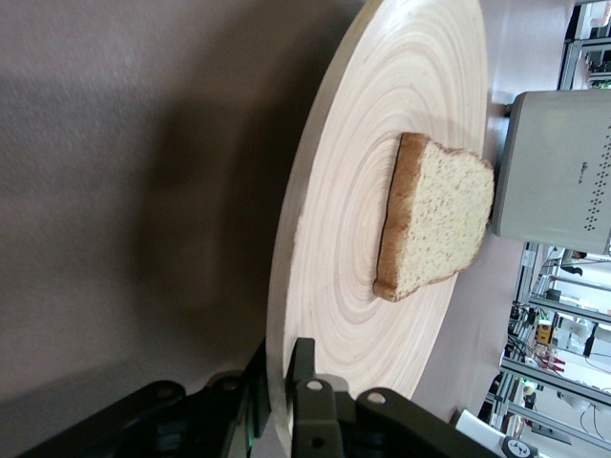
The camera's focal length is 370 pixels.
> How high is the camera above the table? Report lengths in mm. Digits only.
124
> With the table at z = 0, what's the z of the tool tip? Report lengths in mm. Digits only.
33
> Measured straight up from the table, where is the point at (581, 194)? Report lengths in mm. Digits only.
123
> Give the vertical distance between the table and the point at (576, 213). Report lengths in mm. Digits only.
123
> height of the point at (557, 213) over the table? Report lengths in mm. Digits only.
99
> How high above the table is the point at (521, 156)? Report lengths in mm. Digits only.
35
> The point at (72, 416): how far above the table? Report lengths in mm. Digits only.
0
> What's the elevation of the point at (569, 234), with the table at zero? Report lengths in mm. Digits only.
120
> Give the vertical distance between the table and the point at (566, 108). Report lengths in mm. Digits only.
83
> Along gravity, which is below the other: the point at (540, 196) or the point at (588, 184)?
point at (540, 196)
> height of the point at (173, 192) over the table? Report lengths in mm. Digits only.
0
